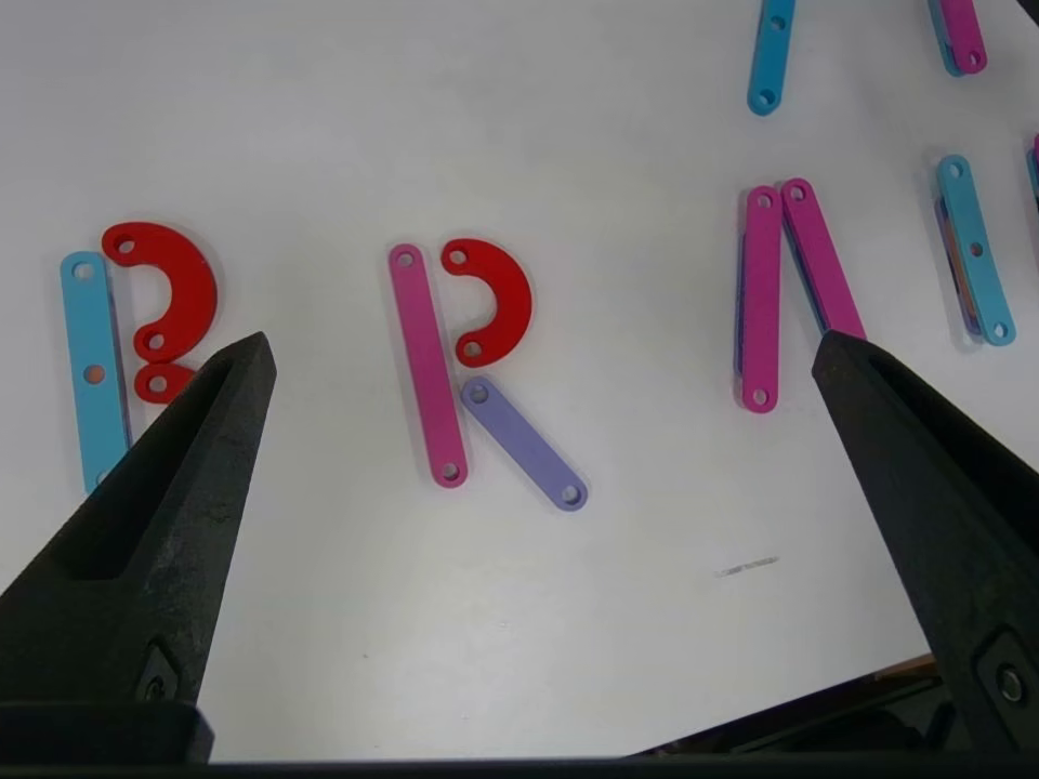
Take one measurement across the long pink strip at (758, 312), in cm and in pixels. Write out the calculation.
True size ≈ 13.1 cm
Opposite edges: (756, 412), (762, 186)
Apparent size = √((762 − 756)² + (412 − 186)²) = 226 px
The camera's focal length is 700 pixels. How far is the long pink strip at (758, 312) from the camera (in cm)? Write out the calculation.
Depth = focal length × true size / apparent size = 700 × 13.1 / 226 = 40.6 cm
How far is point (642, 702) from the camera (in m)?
0.359
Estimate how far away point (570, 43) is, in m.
0.405
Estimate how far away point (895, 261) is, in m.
0.418
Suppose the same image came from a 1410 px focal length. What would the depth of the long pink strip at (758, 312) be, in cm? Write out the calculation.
Depth = focal length × true size / apparent size = 1410 × 13.1 / 226 = 81.7 cm
